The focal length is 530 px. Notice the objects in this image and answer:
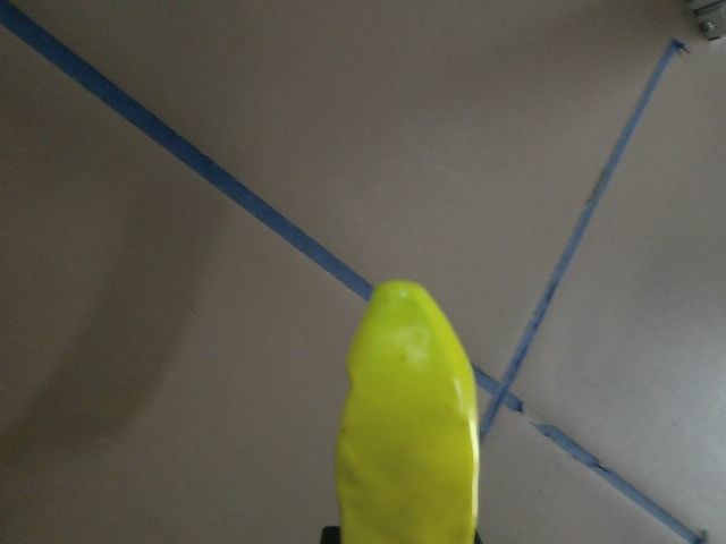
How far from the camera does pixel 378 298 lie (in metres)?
0.14

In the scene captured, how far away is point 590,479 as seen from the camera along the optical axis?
0.42 metres

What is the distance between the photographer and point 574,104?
391 millimetres

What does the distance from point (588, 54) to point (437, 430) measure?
0.37 meters

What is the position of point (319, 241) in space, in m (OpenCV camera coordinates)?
(-0.025, -0.019, 0.300)

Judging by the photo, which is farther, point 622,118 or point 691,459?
point 691,459

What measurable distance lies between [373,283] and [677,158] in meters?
0.32

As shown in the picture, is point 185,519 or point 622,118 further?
point 622,118

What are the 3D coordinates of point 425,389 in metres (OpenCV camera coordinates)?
(0.015, 0.027, 0.126)

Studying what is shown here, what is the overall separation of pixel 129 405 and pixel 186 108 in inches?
5.88

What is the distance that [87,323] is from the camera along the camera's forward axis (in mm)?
248

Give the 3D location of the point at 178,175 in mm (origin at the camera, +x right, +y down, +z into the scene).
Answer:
(-92, -50, 263)

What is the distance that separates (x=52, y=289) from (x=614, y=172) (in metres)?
0.39

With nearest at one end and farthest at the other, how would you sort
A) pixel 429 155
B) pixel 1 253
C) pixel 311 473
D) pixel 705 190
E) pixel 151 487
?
pixel 1 253, pixel 151 487, pixel 311 473, pixel 429 155, pixel 705 190

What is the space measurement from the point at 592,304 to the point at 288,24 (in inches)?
11.77

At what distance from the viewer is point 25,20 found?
228 mm

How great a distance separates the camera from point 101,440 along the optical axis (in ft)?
0.83

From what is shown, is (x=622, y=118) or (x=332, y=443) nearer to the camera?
(x=332, y=443)

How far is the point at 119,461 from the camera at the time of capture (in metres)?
0.26

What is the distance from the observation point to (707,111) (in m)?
0.47

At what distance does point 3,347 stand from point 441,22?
30.0 centimetres

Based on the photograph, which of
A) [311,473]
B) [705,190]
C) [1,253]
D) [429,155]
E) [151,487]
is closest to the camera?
[1,253]

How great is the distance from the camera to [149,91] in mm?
254
